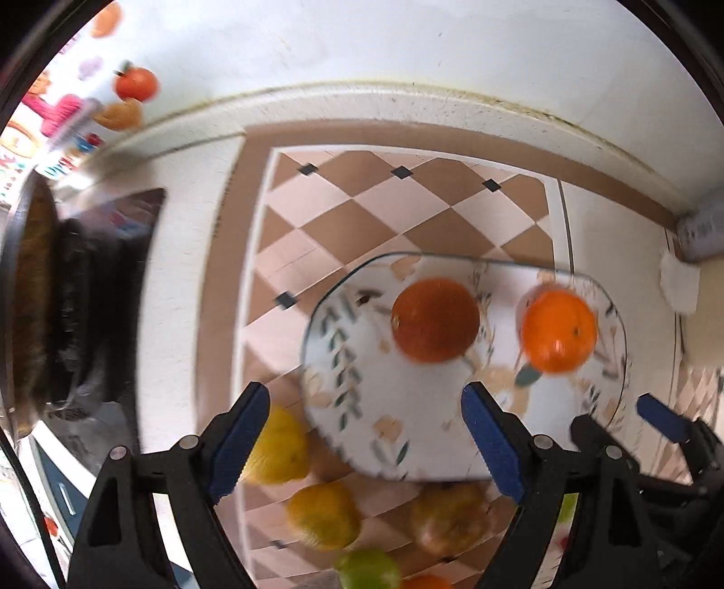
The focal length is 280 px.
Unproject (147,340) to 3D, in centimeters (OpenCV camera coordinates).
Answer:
(-22.3, 3.4, 22.1)

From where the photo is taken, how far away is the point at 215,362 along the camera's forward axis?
21.4 centimetres

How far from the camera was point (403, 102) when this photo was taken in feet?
0.649

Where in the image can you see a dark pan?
[68, 318]

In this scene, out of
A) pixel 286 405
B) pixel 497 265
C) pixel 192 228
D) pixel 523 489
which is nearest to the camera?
pixel 523 489

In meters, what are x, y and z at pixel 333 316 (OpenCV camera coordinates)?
(-0.021, 0.006, 0.190)

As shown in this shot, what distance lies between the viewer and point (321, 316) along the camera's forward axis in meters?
0.186

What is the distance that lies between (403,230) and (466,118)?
5.26 inches

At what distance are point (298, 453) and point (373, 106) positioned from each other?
0.291m

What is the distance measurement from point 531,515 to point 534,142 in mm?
309

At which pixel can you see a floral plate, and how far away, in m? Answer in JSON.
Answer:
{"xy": [406, 407], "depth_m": 0.195}

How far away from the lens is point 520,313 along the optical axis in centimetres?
19.6

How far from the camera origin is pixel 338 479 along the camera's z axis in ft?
0.650

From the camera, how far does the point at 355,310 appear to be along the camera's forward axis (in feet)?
0.644

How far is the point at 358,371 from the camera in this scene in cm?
19.8

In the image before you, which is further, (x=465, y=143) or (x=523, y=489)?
(x=465, y=143)

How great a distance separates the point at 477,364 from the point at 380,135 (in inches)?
8.68

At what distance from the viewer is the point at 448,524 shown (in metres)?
0.137

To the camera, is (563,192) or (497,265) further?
(563,192)
